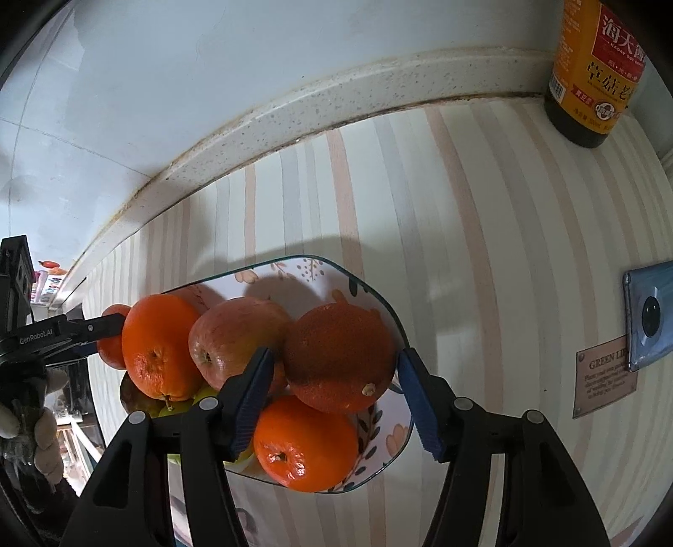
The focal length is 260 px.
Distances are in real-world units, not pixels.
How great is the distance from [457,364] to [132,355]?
0.710 feet

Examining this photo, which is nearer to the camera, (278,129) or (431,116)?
(431,116)

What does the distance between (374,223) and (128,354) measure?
7.81 inches

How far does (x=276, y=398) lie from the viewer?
13.5cm

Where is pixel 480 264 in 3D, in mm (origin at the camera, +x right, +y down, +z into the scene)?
(89, -13, 141)

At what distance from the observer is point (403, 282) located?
157 millimetres

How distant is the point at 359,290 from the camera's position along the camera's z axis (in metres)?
0.138

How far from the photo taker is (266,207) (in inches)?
7.97

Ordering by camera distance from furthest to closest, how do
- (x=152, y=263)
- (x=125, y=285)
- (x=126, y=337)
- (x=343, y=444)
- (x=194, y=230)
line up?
(x=125, y=285)
(x=152, y=263)
(x=194, y=230)
(x=126, y=337)
(x=343, y=444)

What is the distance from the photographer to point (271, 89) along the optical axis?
0.497ft

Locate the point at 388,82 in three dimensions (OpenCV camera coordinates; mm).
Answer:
(39, -149, 145)

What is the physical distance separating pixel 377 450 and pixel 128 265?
38.7 cm

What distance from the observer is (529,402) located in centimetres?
11.8

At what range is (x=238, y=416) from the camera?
0.067 meters

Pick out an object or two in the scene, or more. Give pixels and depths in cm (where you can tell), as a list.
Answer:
- soy sauce bottle (593, 72)
- phone (650, 316)
- floral glass plate (370, 290)
- red apple (236, 337): 12.2 cm
- dark orange (341, 358): 9.8 cm
- speckled backsplash ledge (295, 110): 16.6 cm

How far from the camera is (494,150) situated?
14.1 centimetres

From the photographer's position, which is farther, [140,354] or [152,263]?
[152,263]

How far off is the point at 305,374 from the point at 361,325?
0.031 m
